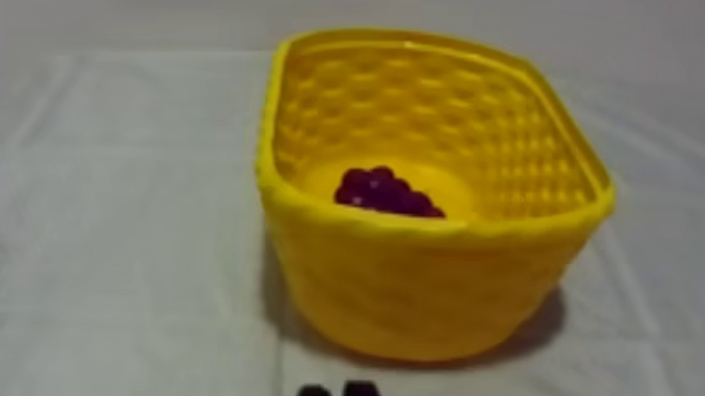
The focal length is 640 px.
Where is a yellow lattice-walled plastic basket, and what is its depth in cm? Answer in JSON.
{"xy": [415, 286], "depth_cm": 28.8}
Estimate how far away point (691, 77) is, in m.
0.66
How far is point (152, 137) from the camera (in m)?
0.49
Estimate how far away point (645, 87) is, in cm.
66.1
